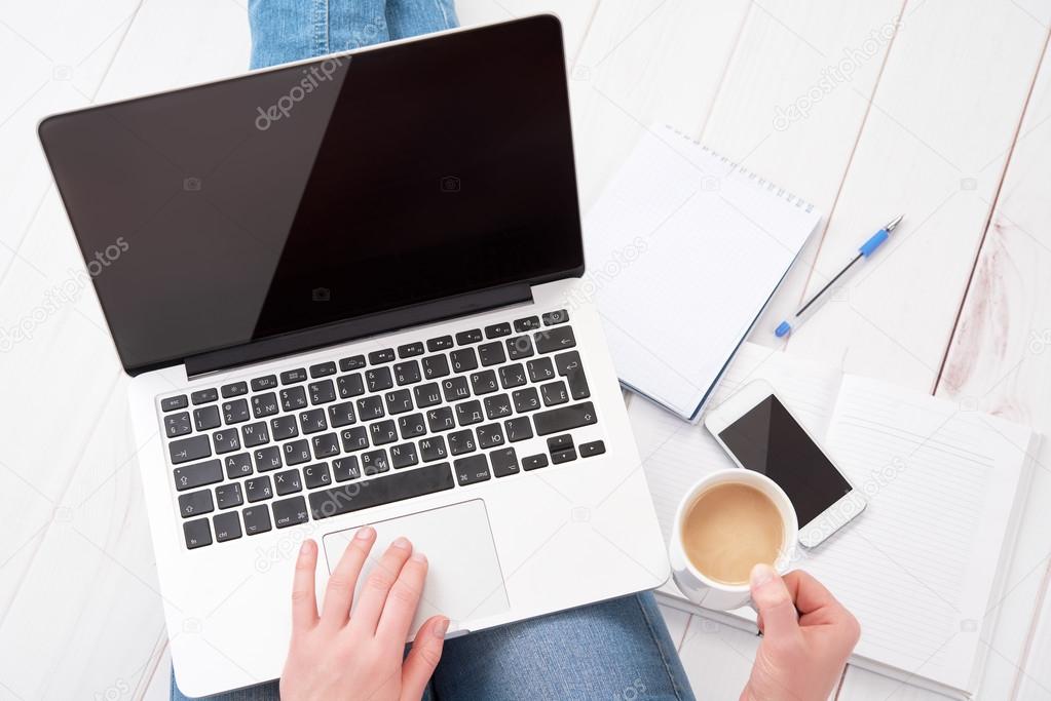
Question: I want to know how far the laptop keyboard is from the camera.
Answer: 27.7 in

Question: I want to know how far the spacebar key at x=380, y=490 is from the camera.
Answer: 27.5 in

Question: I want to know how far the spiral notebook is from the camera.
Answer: 32.8 in

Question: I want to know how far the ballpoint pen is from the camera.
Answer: 33.0 in

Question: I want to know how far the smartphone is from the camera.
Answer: 31.4 in

